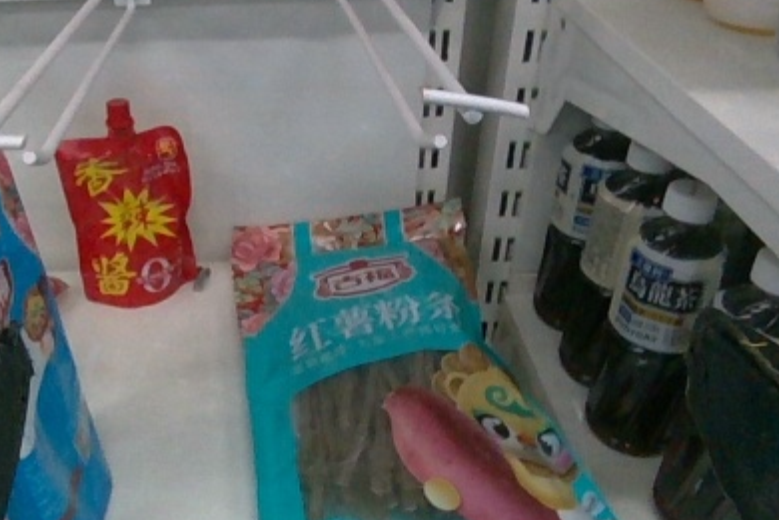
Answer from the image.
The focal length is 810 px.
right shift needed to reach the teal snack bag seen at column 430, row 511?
yes

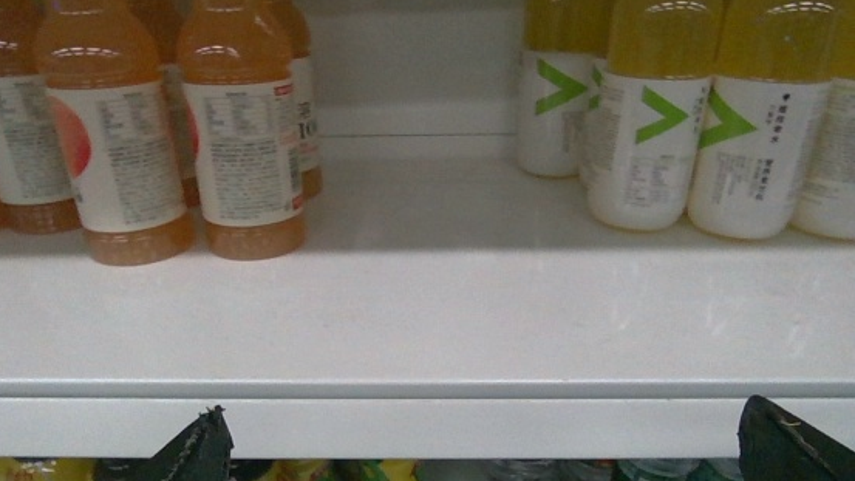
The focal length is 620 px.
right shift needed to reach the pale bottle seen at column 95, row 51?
no

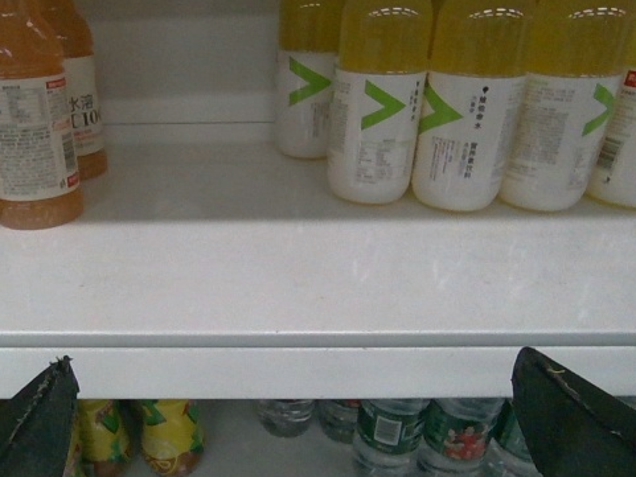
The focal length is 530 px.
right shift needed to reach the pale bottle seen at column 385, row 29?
yes

